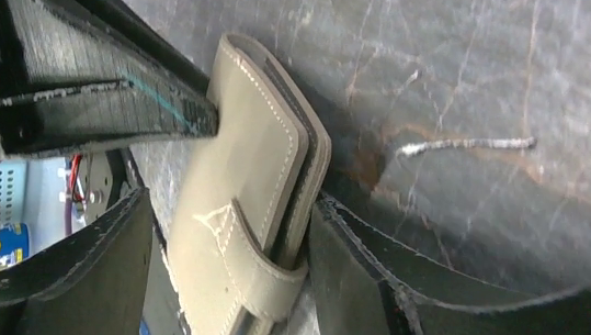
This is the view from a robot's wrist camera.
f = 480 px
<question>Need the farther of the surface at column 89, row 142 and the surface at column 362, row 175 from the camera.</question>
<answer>the surface at column 89, row 142</answer>
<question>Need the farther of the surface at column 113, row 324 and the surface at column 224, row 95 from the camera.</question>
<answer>the surface at column 224, row 95</answer>
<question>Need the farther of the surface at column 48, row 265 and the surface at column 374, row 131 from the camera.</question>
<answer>the surface at column 374, row 131</answer>
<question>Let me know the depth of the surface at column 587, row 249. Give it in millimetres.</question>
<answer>96 mm</answer>
